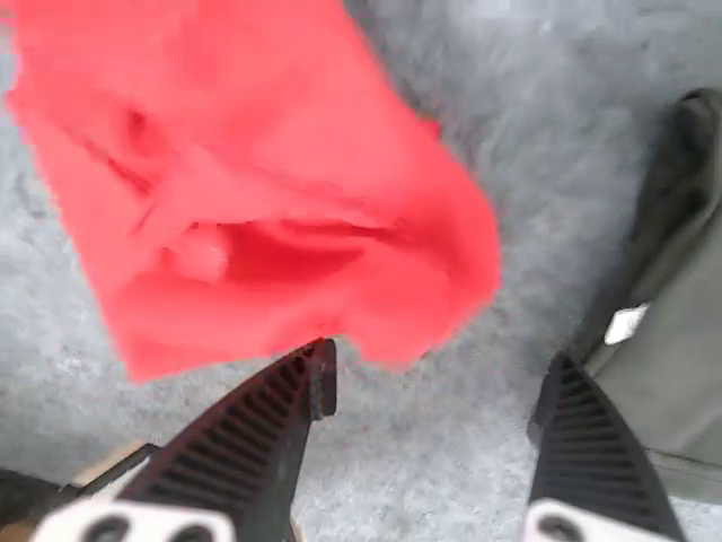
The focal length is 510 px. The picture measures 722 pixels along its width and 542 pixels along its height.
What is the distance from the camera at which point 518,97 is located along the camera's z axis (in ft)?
0.584

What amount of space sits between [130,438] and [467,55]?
0.785 feet

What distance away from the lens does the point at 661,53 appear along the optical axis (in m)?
0.169

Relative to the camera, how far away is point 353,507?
28.1 cm

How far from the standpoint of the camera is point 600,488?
0.082 meters

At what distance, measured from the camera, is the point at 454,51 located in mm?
172

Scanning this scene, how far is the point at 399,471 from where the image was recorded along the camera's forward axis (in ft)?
0.876

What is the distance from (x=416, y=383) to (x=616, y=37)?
0.524ft

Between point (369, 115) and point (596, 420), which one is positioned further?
point (369, 115)

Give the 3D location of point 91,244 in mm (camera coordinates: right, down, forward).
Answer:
(-110, -11, 201)

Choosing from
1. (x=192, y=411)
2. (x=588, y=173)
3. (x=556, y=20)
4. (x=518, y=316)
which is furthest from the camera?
(x=192, y=411)

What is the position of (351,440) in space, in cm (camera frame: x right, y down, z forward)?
(-1.0, 8.6, 25.8)

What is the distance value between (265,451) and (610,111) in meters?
0.161

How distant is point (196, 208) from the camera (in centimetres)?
18.6

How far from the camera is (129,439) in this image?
0.859ft

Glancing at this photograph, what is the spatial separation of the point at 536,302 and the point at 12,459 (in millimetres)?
284

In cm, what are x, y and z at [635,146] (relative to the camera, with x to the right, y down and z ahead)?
(9.5, -4.5, 18.5)

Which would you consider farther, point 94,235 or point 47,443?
point 47,443

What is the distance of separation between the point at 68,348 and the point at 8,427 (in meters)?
0.070

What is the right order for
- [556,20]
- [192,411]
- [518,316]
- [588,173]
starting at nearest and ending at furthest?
[556,20]
[588,173]
[518,316]
[192,411]

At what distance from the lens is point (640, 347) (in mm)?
192

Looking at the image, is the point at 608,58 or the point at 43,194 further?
the point at 43,194

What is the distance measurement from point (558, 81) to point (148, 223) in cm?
15.5
